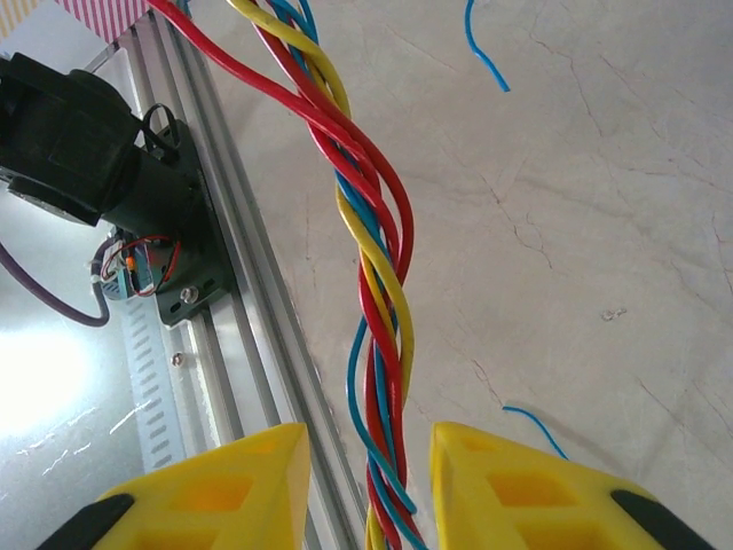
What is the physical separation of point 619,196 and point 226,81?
1.164 ft

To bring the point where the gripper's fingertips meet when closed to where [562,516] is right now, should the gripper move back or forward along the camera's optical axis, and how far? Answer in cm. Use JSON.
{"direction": "back", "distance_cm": 3.4}

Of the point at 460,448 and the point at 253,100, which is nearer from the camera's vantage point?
the point at 460,448

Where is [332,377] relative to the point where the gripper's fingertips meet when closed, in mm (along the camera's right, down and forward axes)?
(-19, 28, 188)

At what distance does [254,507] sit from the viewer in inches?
2.43

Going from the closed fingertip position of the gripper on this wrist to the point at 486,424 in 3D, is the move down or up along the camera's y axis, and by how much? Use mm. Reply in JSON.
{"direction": "down", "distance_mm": 42}

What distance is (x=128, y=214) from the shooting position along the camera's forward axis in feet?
1.082

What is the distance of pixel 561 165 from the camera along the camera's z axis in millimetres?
259

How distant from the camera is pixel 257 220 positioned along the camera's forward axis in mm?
352

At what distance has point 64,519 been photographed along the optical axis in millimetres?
342

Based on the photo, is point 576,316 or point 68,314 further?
point 68,314

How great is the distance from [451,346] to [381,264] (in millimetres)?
171

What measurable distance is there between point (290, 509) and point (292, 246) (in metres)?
0.262

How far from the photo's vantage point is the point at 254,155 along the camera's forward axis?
1.235 feet

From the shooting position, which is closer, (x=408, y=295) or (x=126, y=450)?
(x=408, y=295)

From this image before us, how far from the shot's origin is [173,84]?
1.538 feet

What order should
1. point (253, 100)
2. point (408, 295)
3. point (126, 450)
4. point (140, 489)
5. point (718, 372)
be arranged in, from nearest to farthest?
point (140, 489) < point (718, 372) < point (408, 295) < point (126, 450) < point (253, 100)

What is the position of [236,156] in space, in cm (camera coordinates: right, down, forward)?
(-10.8, -10.4, 38.8)

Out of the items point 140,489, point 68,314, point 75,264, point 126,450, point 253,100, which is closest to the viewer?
point 140,489

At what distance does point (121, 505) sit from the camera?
62mm

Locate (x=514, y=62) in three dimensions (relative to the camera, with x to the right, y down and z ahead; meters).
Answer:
(0.101, -0.141, 0.294)

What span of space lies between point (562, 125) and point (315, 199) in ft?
0.559

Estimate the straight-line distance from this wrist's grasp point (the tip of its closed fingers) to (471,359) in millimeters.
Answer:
166

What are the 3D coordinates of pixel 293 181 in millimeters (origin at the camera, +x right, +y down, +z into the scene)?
(-52, -73, 347)

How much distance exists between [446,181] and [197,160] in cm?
23.2

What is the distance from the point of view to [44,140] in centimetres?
26.2

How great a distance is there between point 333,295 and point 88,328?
25.1 centimetres
